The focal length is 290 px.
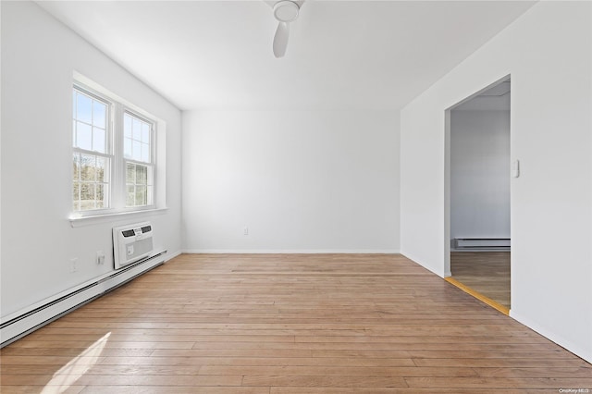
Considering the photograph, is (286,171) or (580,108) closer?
(580,108)

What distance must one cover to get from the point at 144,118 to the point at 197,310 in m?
2.90

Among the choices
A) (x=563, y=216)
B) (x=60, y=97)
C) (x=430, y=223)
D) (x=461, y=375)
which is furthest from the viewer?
(x=430, y=223)

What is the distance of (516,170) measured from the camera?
237cm

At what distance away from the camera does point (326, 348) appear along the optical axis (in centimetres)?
194

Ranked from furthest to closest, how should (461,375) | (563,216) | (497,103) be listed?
(497,103)
(563,216)
(461,375)

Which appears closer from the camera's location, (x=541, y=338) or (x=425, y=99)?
(x=541, y=338)

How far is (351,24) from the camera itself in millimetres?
2455

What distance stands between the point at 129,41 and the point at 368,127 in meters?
3.70

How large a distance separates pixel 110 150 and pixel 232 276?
6.77 ft

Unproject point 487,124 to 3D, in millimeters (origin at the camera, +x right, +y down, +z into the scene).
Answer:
(3533, -1343, 5352)

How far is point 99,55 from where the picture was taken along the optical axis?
2.93m

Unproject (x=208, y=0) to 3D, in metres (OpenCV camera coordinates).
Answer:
(-0.66, -1.48, 2.17)

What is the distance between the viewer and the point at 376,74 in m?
3.52

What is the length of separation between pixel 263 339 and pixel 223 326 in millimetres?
394

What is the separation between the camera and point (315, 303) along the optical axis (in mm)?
2738

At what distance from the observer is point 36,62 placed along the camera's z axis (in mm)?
2232

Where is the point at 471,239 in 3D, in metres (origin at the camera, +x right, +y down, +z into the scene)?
(3.19, 0.77, 5.27)

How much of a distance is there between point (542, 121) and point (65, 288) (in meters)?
4.05

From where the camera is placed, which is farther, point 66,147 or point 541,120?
point 66,147

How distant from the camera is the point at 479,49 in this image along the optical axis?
2844 mm

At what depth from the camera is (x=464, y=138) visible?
536cm

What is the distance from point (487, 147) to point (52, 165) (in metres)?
6.31
